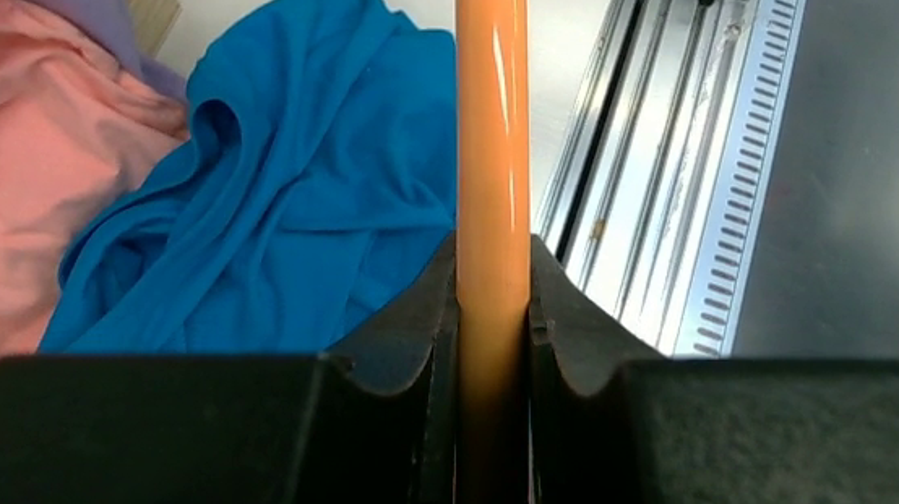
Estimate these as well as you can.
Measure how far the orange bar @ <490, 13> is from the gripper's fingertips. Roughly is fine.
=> 0.07 metres
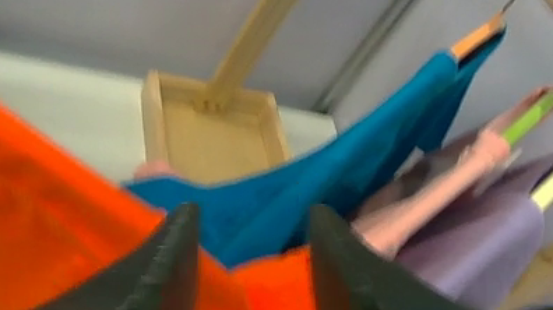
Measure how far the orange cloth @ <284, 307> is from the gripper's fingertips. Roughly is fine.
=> 0.18 metres
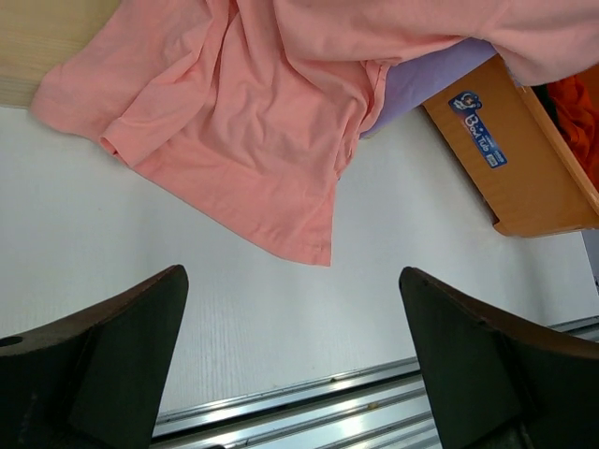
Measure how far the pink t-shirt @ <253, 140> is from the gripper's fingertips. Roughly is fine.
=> 0.29 metres
